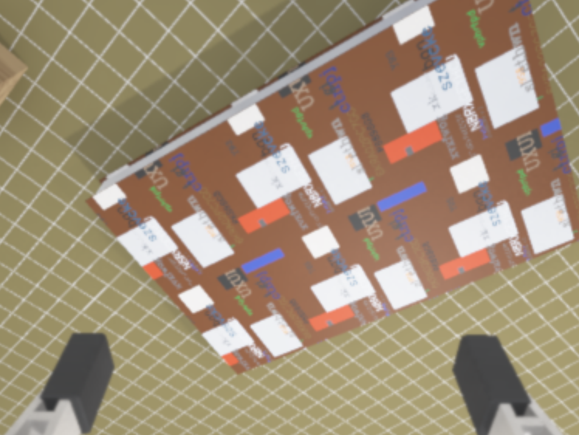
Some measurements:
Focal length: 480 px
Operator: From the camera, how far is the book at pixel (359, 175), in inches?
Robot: 8.2 inches.
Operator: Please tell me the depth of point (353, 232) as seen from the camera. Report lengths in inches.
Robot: 8.8 inches.
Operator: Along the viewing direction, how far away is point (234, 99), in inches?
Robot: 8.4 inches.
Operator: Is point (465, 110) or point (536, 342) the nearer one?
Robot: Point (465, 110).
